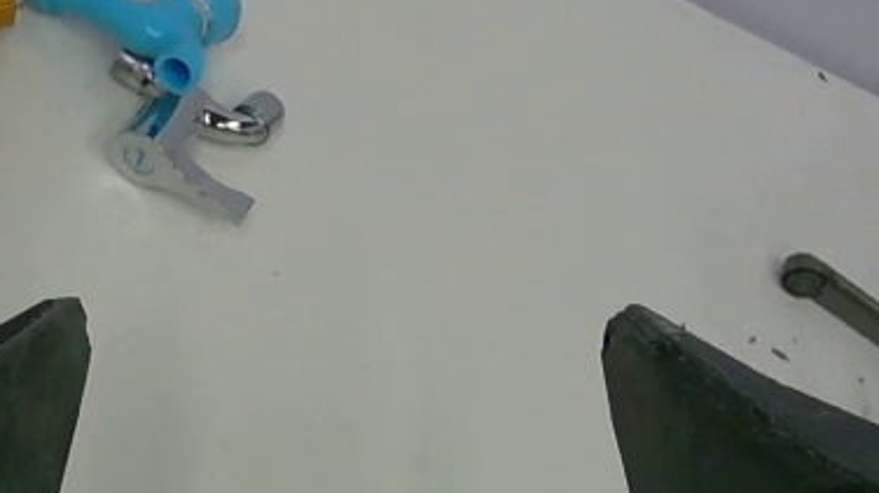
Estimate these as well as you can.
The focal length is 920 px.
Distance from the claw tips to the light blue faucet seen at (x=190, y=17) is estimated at 29.8 cm.
